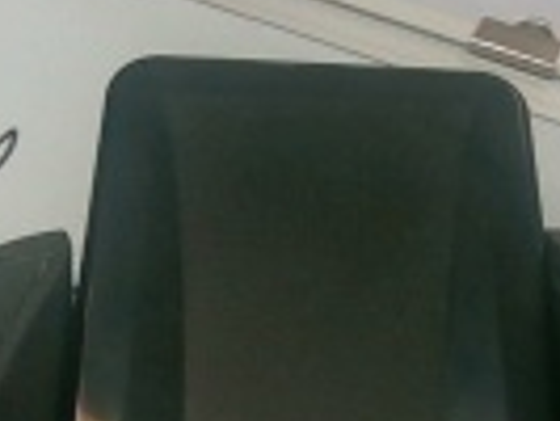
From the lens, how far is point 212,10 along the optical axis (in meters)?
0.20

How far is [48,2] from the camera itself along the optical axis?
20.4 centimetres

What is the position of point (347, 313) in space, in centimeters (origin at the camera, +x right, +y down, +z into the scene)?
(0.6, 1.0, 8.3)

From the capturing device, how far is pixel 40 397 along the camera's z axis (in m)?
0.08

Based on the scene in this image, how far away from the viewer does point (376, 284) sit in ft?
0.28

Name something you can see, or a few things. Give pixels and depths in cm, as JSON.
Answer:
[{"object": "black plastic whiteboard eraser", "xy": [313, 355], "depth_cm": 8.1}]

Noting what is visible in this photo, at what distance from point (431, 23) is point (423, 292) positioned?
0.12m

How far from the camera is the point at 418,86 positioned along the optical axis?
0.322 ft

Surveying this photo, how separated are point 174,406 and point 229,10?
13.5cm

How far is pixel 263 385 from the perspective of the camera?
0.08 metres

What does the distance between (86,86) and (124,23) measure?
18mm

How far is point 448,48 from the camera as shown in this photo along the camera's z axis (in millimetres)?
191

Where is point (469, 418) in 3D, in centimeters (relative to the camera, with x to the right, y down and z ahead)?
(1.6, 1.8, 7.9)

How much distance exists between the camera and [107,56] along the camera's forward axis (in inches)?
7.67
